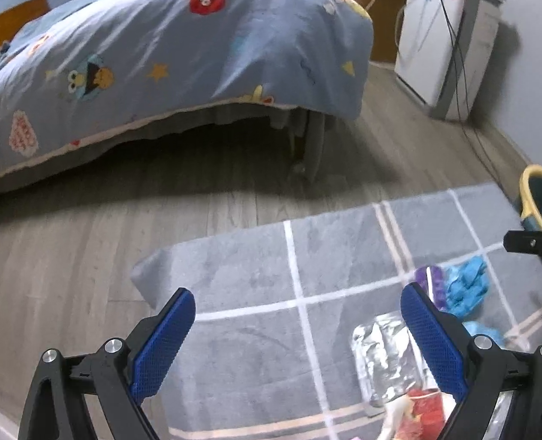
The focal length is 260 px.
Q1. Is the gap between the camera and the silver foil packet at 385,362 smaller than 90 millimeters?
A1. No

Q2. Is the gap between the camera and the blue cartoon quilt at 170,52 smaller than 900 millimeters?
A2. Yes

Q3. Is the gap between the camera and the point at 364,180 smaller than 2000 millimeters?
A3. Yes

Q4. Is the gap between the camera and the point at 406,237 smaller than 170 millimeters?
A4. No

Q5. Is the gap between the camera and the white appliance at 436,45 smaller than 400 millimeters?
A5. No

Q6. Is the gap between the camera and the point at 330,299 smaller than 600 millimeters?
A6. Yes

